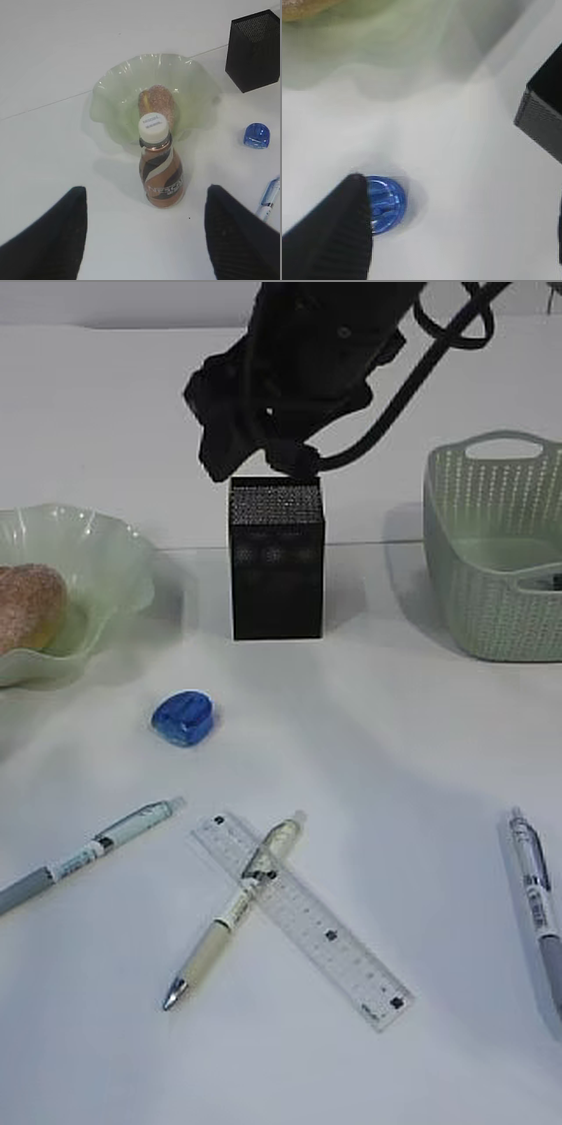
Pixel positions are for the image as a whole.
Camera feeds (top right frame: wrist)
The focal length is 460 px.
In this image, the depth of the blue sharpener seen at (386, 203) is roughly thirty centimetres.
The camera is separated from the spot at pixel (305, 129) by thirty-three centimetres.
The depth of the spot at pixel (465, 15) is thirty-three centimetres.
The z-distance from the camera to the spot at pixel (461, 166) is thirty-one centimetres.
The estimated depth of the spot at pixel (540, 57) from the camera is thirty-one centimetres.
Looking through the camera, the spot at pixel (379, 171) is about thirty-two centimetres away.
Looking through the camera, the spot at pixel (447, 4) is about twenty-eight centimetres away.
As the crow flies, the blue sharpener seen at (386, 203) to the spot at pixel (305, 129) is eight centimetres.
